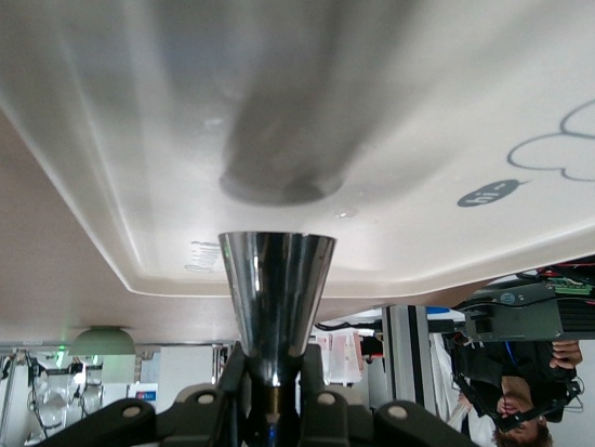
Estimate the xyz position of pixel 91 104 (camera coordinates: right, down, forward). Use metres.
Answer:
(-0.047, -0.027, 0.096)

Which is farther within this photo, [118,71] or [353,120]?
[353,120]

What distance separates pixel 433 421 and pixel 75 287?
332 millimetres

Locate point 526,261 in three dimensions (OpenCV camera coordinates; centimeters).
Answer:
(12.9, 2.1, 23.3)

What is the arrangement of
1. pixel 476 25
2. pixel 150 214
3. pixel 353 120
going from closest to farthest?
pixel 476 25 < pixel 353 120 < pixel 150 214

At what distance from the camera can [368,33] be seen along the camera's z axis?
0.252 feet

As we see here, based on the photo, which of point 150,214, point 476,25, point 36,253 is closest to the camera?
point 476,25

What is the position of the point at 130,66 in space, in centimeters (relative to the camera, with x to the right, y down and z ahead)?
(-3.3, -3.1, 8.4)

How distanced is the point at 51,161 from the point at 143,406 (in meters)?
0.070

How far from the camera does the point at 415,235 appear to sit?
0.211 metres

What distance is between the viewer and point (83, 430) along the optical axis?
0.103 m

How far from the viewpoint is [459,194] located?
0.517 feet

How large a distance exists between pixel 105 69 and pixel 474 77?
77 millimetres

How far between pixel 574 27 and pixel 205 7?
67 millimetres

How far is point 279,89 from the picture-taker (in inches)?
3.65

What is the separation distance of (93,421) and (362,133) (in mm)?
102

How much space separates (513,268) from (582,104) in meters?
0.163

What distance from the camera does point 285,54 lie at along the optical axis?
0.082 metres

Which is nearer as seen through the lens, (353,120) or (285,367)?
(353,120)

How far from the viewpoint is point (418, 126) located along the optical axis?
109 millimetres

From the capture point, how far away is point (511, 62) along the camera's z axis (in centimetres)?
8.5

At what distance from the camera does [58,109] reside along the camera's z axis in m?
0.098

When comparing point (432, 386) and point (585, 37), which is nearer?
point (585, 37)
